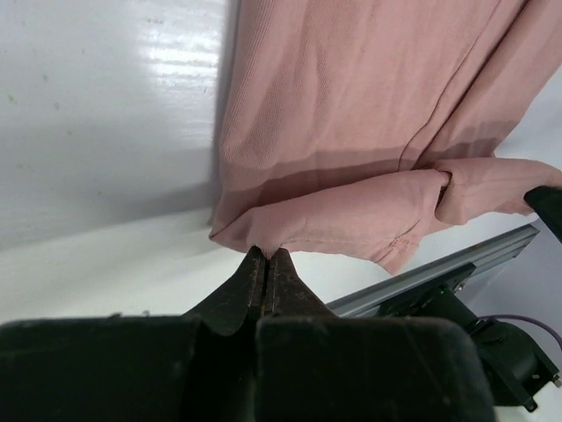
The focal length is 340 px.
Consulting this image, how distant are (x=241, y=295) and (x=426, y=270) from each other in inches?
14.81

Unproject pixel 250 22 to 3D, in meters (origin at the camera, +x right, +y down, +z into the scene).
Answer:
(-0.011, -0.064, 0.113)

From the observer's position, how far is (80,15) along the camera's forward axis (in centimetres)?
9.0

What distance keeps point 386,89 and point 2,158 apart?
158 mm

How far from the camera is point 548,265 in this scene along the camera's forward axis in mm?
606

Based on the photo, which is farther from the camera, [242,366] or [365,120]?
[365,120]

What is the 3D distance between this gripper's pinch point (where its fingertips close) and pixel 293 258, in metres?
0.081

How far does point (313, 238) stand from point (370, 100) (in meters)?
0.074

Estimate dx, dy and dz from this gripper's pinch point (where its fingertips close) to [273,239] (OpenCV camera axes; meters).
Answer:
(0.002, -0.007, -0.007)

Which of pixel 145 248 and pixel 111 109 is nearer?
pixel 111 109

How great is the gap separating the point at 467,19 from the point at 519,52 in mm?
55

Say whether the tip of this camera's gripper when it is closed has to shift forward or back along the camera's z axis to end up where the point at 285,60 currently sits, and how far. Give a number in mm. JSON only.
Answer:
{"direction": "back", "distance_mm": 19}

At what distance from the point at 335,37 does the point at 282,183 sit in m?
0.070

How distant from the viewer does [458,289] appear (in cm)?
54.1

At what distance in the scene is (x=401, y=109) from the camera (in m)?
0.185

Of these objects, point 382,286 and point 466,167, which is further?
point 382,286

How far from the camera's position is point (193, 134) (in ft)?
0.431

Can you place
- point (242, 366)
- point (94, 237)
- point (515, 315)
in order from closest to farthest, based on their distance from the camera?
point (242, 366), point (94, 237), point (515, 315)

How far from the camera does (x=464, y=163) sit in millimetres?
225

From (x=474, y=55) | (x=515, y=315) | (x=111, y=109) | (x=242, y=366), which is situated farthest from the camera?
(x=515, y=315)

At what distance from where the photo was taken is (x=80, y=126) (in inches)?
4.26

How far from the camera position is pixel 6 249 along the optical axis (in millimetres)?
121

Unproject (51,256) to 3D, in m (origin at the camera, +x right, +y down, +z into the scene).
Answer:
(-0.091, 0.016, 0.133)

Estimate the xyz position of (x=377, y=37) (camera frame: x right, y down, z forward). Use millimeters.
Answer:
(40, -75, 144)

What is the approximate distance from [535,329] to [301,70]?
733 mm

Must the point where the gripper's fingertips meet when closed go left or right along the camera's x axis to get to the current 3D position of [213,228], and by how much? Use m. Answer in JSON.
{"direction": "left", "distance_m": 0.028}

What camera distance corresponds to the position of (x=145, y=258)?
160 millimetres
